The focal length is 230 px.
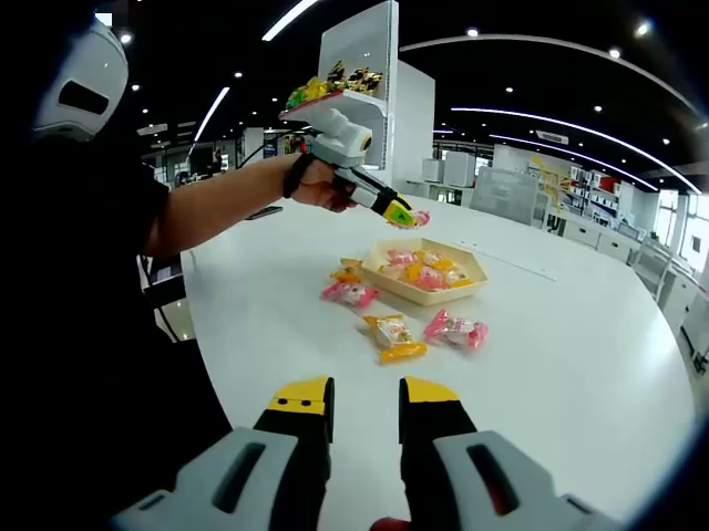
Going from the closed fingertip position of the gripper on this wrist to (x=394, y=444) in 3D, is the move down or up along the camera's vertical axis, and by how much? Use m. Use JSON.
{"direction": "down", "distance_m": 0.080}

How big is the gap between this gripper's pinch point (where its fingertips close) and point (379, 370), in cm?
9.6

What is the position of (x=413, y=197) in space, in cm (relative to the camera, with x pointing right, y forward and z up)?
(28.0, 126.0, 39.3)

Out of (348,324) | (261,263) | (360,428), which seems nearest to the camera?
(360,428)

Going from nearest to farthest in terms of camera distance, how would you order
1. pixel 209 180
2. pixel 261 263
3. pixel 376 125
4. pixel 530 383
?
pixel 530 383
pixel 209 180
pixel 261 263
pixel 376 125

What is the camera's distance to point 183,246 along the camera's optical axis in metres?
0.302

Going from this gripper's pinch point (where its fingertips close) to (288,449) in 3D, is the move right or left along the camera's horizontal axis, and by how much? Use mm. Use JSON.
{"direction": "left", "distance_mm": 34}

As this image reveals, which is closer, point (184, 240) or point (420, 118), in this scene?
point (184, 240)

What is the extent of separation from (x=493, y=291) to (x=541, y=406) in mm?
231

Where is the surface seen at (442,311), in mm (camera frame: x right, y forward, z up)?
(97, 275, -55)

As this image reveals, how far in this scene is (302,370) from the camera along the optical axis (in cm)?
20.6

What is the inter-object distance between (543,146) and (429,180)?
5.148 metres

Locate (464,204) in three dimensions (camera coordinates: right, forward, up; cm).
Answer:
(106.8, 225.9, 66.8)

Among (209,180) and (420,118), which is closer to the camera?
(209,180)

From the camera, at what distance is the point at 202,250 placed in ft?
1.544

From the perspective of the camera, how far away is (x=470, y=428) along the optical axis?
0.058 meters

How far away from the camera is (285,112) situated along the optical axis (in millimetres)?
1181

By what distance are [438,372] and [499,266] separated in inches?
13.48

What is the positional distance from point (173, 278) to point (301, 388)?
0.686 metres

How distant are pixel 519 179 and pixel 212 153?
23.721ft

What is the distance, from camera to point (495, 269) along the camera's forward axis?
0.435 m

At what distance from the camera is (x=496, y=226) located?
2.560ft

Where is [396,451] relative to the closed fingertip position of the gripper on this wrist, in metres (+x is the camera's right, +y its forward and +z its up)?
(0.012, 0.005, -0.083)

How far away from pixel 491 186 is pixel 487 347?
144.5 cm

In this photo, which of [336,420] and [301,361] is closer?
[336,420]

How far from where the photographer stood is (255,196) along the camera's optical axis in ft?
1.042

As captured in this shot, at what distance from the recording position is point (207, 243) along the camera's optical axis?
514mm
